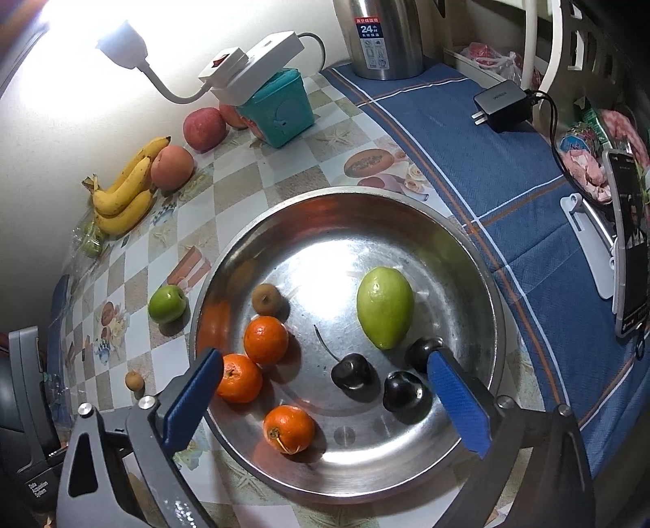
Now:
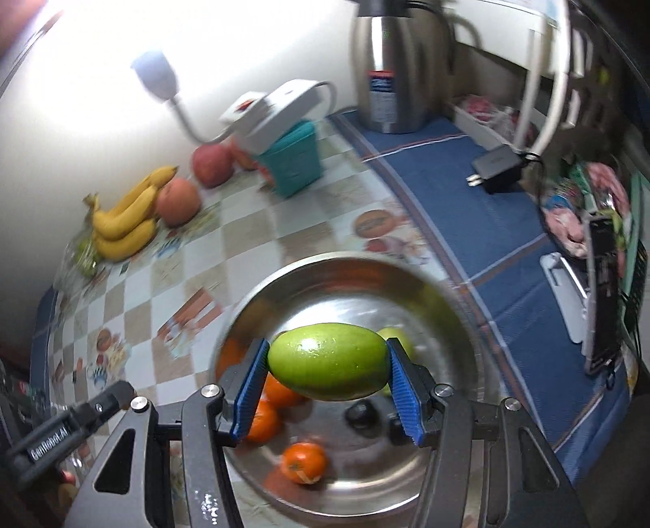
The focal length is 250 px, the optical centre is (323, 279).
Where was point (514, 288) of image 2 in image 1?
[531, 230]
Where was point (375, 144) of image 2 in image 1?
[370, 90]
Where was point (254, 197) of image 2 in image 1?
[245, 153]
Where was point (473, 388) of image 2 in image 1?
[488, 345]
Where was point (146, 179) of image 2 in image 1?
[139, 153]
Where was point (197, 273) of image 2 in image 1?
[189, 233]
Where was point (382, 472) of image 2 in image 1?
[379, 443]
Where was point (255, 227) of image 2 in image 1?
[245, 180]
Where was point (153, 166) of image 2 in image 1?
[148, 140]
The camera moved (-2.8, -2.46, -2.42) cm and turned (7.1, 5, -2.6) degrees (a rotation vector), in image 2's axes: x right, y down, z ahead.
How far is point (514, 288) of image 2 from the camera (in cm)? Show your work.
Same point in image 1: (531, 230)
Lens distortion: too large to triangulate
Depth by eye ≈ 20.8 cm
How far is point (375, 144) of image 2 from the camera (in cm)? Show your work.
Same point in image 1: (370, 90)
Lens distortion: too large to triangulate
Depth by eye ≈ 34.6 cm
